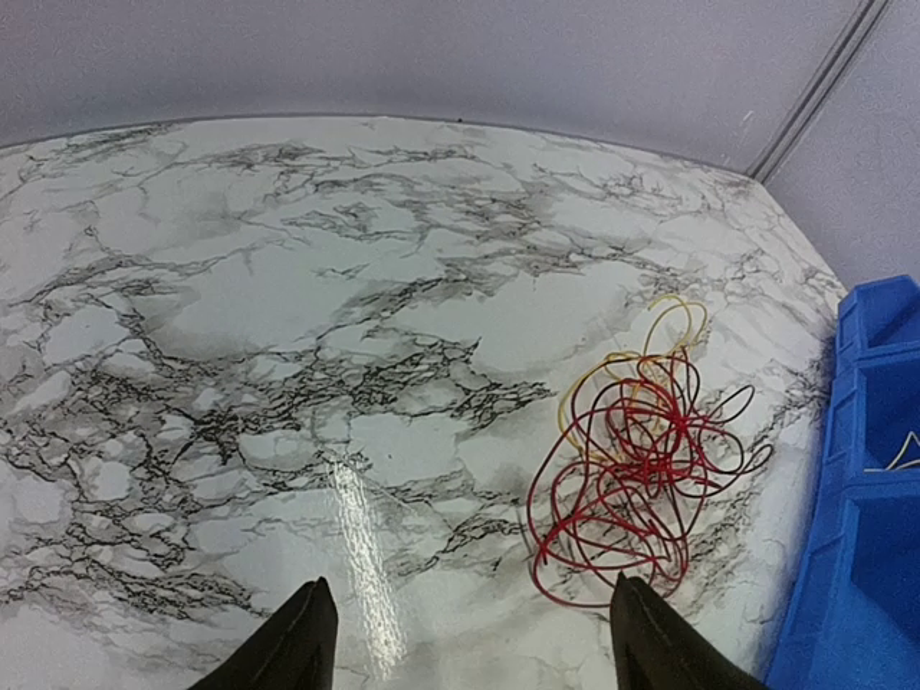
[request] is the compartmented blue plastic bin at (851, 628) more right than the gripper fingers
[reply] Yep.
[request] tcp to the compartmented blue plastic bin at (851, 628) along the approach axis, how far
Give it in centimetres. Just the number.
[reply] 7.3
